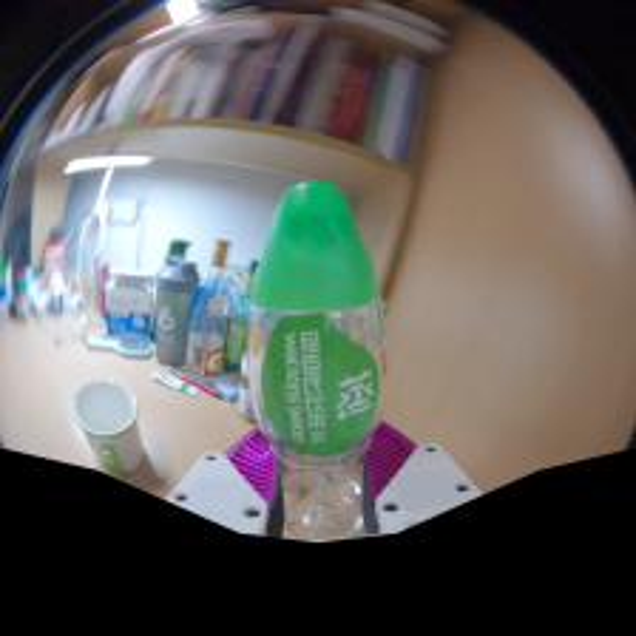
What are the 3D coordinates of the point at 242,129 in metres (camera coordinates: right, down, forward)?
(-0.107, -0.266, 0.263)

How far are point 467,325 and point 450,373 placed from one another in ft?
0.16

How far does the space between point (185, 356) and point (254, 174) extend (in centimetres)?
53.0

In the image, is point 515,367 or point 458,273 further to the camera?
point 458,273

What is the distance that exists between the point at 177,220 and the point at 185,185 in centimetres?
10.8

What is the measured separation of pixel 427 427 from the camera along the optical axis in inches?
8.53

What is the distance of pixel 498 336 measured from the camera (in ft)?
0.53

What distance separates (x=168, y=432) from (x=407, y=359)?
35.9 centimetres

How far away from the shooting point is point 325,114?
0.29 metres

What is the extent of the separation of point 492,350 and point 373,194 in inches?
16.62

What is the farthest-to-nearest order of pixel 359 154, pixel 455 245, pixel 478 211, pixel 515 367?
1. pixel 359 154
2. pixel 455 245
3. pixel 478 211
4. pixel 515 367

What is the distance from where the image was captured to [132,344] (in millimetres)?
432

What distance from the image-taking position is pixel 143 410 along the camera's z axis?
0.31 m

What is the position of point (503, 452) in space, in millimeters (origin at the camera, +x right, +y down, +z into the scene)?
(134, 98, 118)

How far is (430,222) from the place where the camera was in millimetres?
293

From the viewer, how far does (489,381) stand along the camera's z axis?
158 millimetres

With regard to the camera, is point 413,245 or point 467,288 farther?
point 413,245

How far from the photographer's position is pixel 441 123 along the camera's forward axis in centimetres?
26.7

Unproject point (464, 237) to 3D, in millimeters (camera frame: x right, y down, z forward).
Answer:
(156, -85, 223)

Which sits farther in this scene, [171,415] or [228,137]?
[171,415]

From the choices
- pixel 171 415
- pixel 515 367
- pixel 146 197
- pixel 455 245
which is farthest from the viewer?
pixel 146 197

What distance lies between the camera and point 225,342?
1.527 feet

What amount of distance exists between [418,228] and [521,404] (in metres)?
0.28
